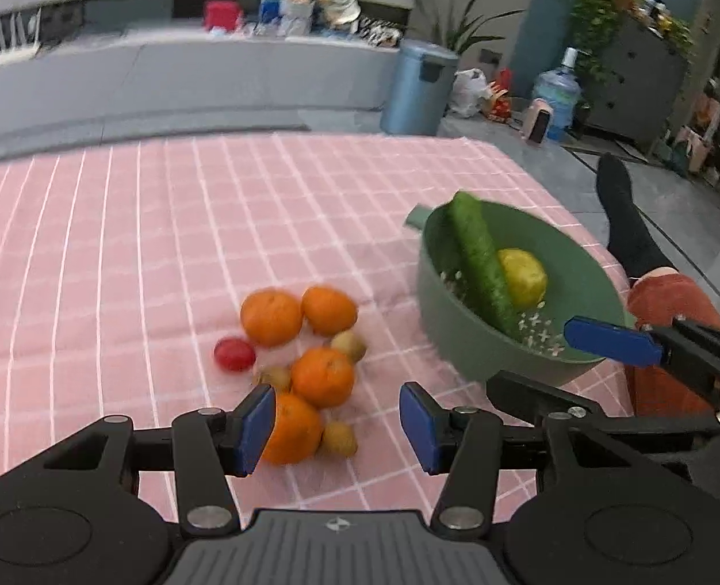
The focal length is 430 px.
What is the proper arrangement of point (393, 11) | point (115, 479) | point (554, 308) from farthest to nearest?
1. point (393, 11)
2. point (554, 308)
3. point (115, 479)

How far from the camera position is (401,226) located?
1.563ft

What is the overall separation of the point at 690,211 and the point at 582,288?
2.813 meters

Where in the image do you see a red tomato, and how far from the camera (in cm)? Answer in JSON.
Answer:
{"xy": [234, 354], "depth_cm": 28.5}

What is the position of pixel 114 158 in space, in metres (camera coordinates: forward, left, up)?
(0.462, 0.309, 0.171)

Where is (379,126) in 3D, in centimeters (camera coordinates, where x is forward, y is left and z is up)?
(172.0, -8.7, 69.7)

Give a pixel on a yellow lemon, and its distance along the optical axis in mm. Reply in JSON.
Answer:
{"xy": [523, 278], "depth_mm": 365}

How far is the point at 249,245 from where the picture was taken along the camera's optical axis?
0.398 metres

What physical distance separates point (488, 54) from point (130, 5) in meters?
1.880

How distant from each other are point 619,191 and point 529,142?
1.712 metres

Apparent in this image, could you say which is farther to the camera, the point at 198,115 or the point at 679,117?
the point at 679,117

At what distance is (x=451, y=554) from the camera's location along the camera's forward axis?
0.052 meters

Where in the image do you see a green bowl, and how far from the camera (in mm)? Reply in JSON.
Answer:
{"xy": [588, 283], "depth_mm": 375}

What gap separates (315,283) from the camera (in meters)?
0.379

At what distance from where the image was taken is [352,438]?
0.864 feet

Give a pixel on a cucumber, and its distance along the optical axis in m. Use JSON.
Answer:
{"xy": [482, 257], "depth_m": 0.348}

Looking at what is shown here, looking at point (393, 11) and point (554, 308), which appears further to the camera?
point (393, 11)

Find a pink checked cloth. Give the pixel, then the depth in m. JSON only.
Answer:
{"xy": [76, 263], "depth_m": 0.330}

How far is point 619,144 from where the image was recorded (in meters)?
2.763

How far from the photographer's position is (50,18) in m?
1.097

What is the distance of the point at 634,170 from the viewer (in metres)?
2.374

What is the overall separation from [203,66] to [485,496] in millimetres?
1708
